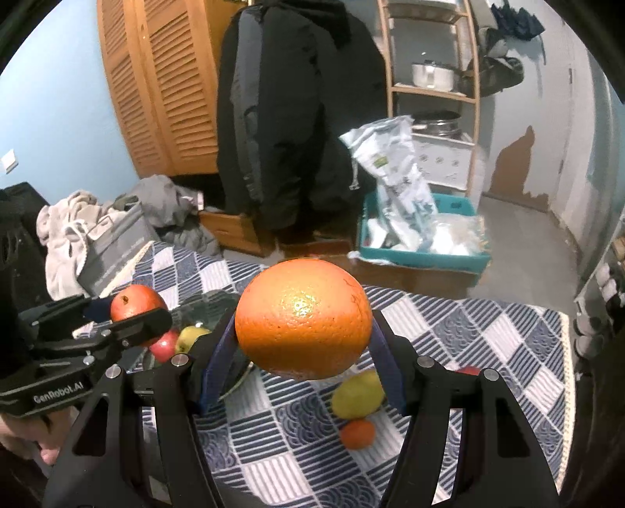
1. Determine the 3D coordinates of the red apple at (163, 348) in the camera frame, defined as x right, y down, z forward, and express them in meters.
(-0.236, 0.163, 0.341)
